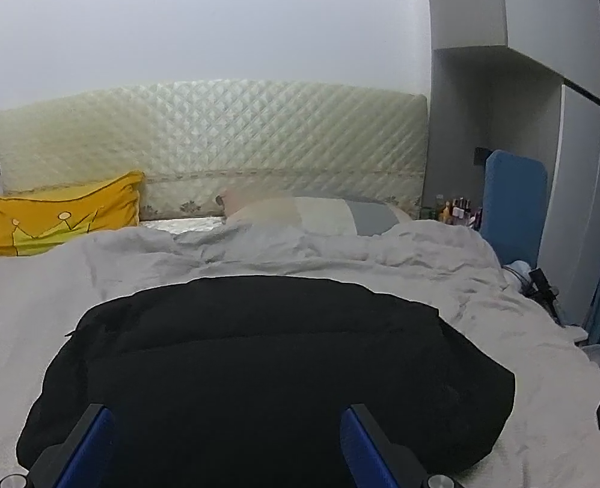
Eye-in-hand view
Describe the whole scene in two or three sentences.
A large black fabric item lies on a bed with rumpled pale bedding, in front of a pale quilted headboard. Pillows rest near the headboard, one of them bright yellow-orange. On the right, a blue upright panel stands near a grey cabinet and a group of small bottles or similar items.
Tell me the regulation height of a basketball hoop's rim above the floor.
A regulation basketball rim is 10 feet (about 3.05 metres) above the floor.
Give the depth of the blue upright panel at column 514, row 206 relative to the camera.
46.4 inches
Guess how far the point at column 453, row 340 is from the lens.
17.5 inches
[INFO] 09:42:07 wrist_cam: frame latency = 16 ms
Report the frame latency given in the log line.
The frame latency is 16 ms.
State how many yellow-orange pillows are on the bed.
One
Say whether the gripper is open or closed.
Open
